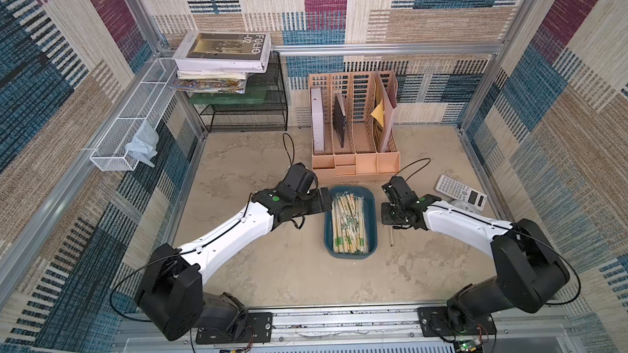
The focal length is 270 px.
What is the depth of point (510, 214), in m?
0.987
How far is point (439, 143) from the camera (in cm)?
117.1
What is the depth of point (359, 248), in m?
0.855
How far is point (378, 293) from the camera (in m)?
0.808
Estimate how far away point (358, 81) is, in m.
1.100
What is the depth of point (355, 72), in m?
1.071
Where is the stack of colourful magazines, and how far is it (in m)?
(205, 83), 0.840 m
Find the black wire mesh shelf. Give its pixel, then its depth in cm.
(268, 116), 122.7 cm
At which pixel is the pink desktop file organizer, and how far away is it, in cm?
(354, 127), 124.7 cm
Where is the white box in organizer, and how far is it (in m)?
(317, 108), 1.006 m
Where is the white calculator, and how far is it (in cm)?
(452, 188), 101.7 cm
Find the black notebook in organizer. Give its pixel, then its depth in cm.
(339, 114), 104.4 cm
